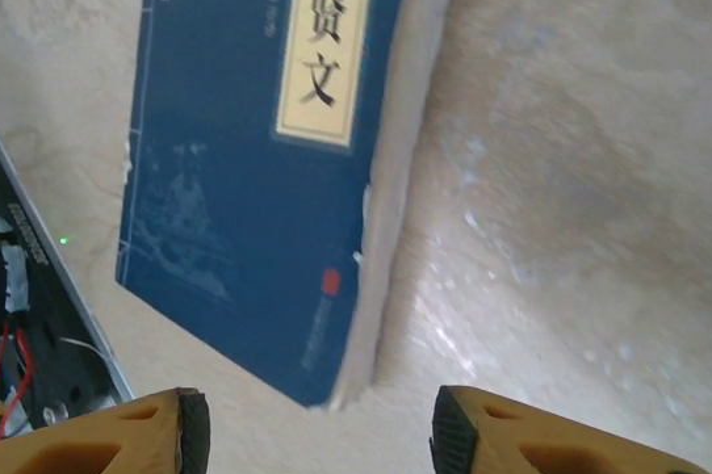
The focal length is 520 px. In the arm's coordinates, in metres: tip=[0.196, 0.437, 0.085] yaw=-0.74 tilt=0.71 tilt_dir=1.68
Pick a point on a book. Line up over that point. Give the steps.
Book: pixel (289, 29)
Going straight down, the gripper lands at: (452, 333)
Offset right in the image ≈ -0.045 m
Offset up in the image ≈ 0.093 m
Image right, in the arm's axes = (cos(yaw), sin(yaw)) = (cos(-0.74), sin(-0.74)) = (0.738, -0.674)
Image up, in the arm's axes = (-sin(yaw), cos(yaw)) = (0.674, 0.738)
Move = offset right * image right + offset up * image up = -0.045 * (0.738, -0.674) + 0.093 * (0.674, 0.738) = (0.029, 0.099) m
Goal = tip + move = (0.196, 0.437) + (0.029, 0.099) = (0.225, 0.536) m
Length of the move = sqrt(0.029^2 + 0.099^2) = 0.103 m
Lined up before moving (within 0.02 m)? 0.103 >= 0.02, so no
